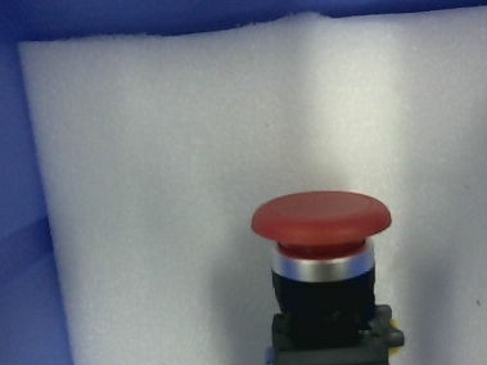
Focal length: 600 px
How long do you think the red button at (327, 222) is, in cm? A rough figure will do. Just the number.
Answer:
4
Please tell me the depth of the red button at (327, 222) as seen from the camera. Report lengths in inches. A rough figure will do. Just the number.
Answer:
7
